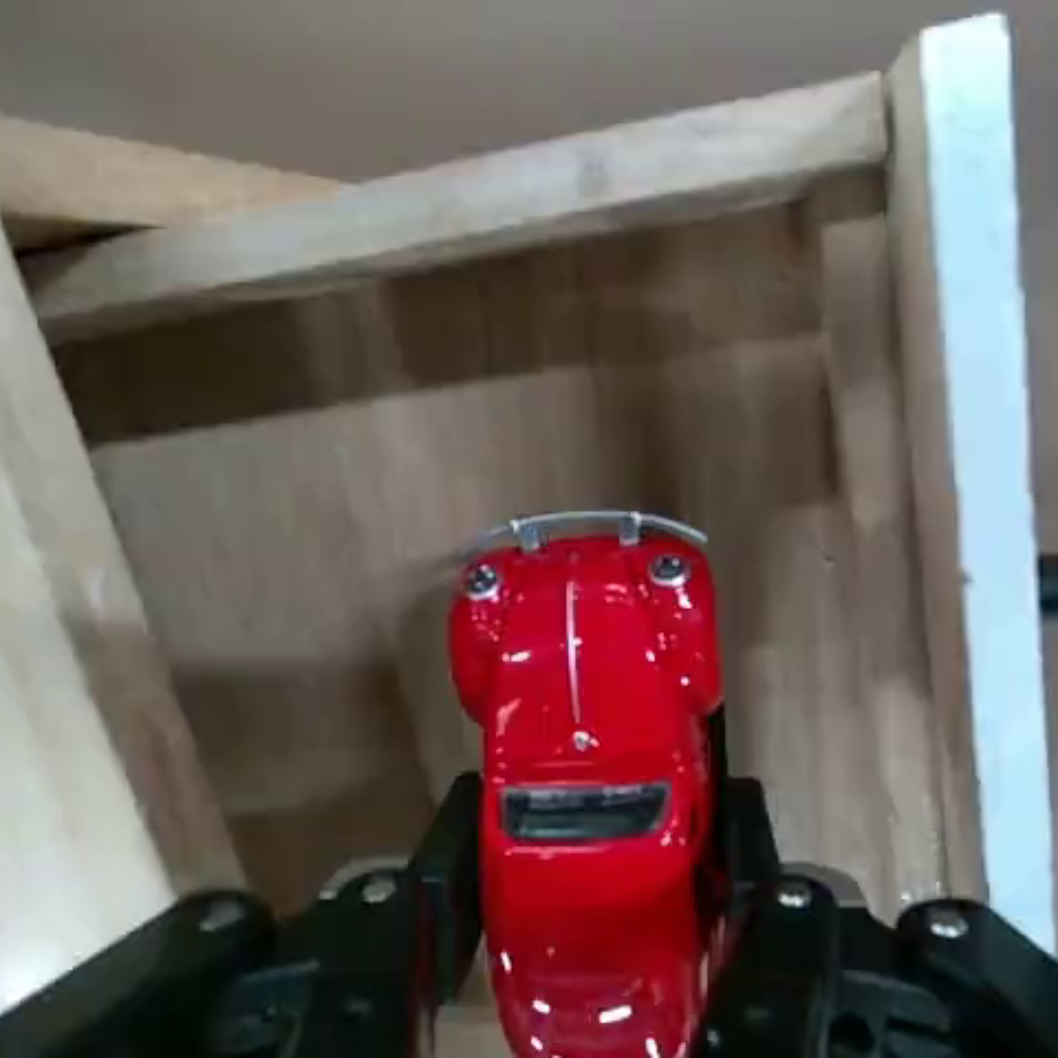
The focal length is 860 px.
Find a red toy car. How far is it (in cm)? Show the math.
Position in the image: (583, 638)
Endpoints: (486, 785), (710, 785)
Span in pixels = 710 - 486 = 224 px
True span: about 3.3 cm
Depth = focal length * true span / span in pixels = 860 * 3.3 / 224 = 12.7 cm
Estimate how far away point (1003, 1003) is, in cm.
8.6
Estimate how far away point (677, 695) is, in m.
0.131
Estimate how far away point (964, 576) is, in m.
0.100
